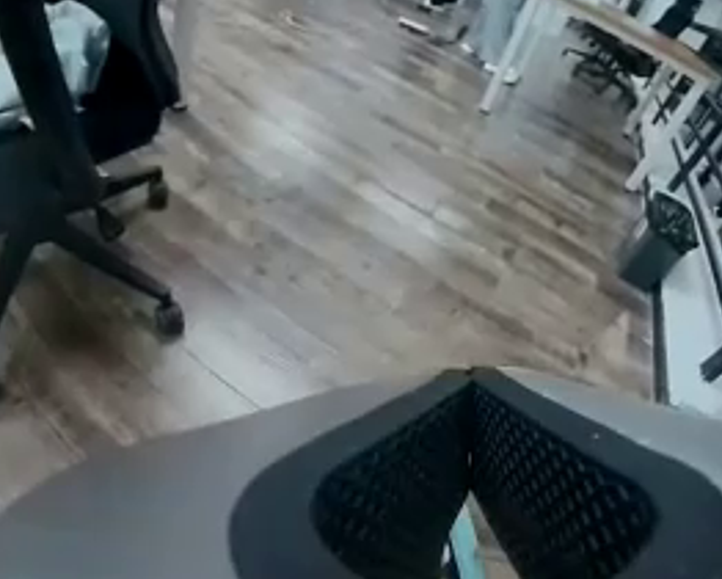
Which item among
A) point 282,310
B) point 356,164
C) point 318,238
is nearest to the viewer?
point 282,310

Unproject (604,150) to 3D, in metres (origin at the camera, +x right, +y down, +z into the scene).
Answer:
(1.467, -0.793, 2.134)

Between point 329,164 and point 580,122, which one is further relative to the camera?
point 580,122

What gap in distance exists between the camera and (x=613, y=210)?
1.68 m

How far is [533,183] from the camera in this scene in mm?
1647

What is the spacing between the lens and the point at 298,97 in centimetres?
159.4

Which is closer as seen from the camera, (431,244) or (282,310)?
(282,310)

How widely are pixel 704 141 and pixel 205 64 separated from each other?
2.39 m

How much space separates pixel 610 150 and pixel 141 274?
2491 mm

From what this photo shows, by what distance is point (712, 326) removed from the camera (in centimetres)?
116.6

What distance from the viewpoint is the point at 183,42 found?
1.17m

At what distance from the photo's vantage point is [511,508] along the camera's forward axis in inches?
3.83

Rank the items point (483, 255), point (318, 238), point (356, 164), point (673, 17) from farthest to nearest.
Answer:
point (673, 17), point (356, 164), point (483, 255), point (318, 238)

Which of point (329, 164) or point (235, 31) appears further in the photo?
point (235, 31)

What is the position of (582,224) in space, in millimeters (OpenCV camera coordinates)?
(898, -231, 1536)

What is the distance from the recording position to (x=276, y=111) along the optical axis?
1.49 m

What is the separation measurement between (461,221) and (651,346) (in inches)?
30.23

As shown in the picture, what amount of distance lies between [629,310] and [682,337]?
20.5 cm

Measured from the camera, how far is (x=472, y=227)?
135.6cm

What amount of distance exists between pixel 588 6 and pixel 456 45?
4.615 feet

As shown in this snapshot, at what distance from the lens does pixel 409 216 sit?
132.0 centimetres

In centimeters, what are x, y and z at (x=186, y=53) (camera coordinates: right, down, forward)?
(-60.6, -71.6, 121.0)

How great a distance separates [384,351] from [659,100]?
10.580ft
